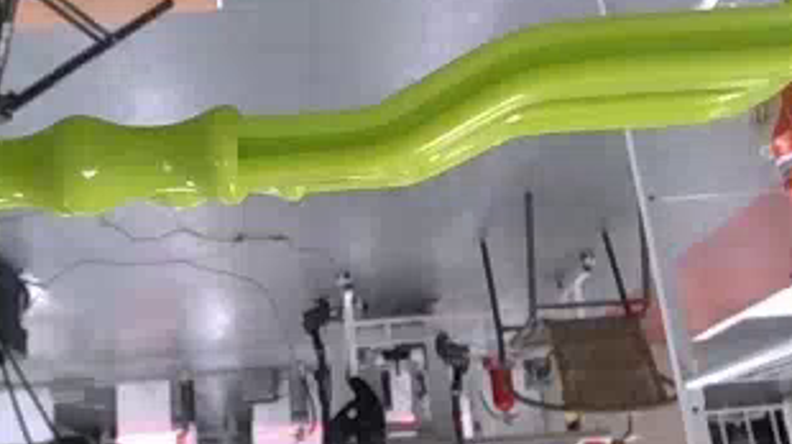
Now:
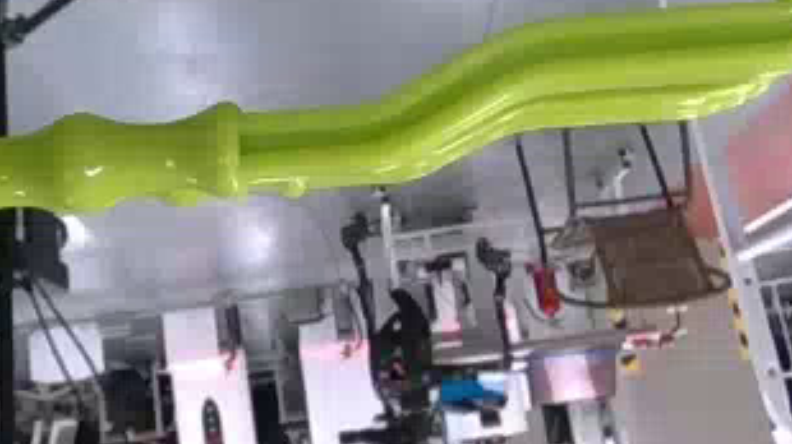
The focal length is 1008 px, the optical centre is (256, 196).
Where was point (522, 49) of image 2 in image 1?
moved
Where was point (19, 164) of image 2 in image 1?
moved
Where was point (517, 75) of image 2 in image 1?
moved
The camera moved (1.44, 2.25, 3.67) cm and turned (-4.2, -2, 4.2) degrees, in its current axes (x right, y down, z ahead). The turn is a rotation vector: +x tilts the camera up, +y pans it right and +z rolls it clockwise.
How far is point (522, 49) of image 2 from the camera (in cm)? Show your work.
Match in image 1: it moved, so can't triangulate
Depth ≈ 16.5 cm
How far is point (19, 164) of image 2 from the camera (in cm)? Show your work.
Match in image 1: it moved, so can't triangulate
Depth ≈ 15.6 cm
